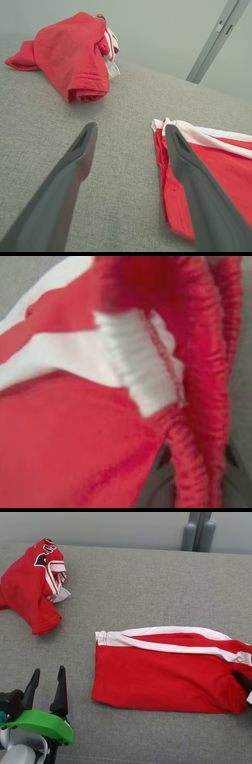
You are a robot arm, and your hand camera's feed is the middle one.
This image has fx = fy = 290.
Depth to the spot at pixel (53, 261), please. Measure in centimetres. Around 19.1 centimetres.
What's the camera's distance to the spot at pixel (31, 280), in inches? The camera is 8.3 inches from the spot at pixel (31, 280).
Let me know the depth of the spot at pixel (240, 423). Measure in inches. I'd estimate 3.3 inches.
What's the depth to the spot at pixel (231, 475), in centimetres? 6.9 centimetres, roughly.
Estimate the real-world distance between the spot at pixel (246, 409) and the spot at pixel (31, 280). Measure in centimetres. They're about 17.9 centimetres apart.
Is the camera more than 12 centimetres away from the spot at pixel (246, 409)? no
